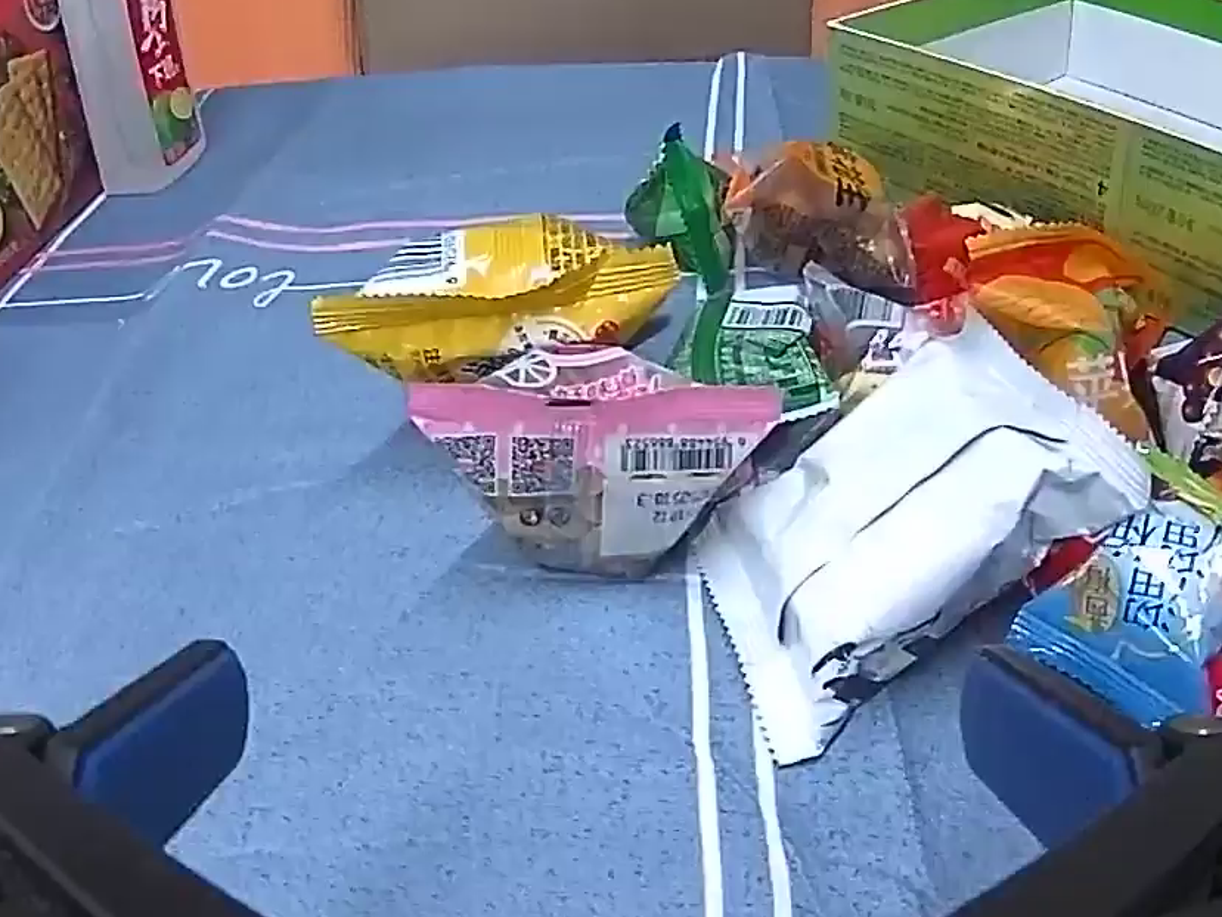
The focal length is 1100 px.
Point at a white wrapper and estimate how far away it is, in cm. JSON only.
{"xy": [933, 520], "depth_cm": 20.9}
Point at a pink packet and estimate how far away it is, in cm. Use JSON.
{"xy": [579, 431], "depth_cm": 22.8}
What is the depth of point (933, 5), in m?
0.43
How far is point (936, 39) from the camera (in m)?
0.44
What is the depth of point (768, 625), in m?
0.23
